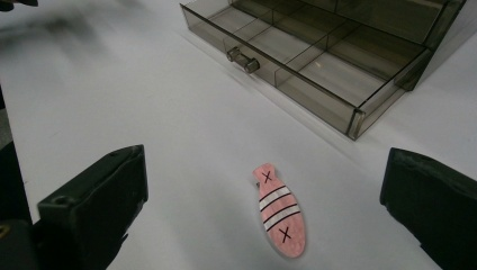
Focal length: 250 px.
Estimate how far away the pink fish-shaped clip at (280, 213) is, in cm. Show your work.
Actual span ≈ 5.7 cm
Opposite edges: (261, 165), (297, 255)
Apparent span = sqrt((297 - 261)^2 + (255 - 165)^2) = 97 px
Distance from the camera = focal length * actual span / apparent span = 250 * 5.7 / 97 = 14.7 cm
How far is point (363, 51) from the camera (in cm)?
21.6
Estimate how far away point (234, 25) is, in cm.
28.5
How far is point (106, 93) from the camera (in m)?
0.243
